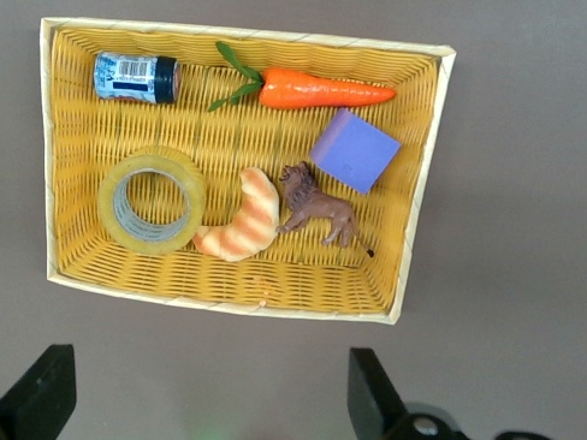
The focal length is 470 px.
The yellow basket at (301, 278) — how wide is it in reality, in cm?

Approximately 38.3 cm

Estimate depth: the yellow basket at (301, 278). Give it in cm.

Approximately 53.7 cm

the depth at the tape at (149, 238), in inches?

Approximately 20.0 in

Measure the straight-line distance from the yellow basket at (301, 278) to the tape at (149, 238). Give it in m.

Approximately 0.178 m

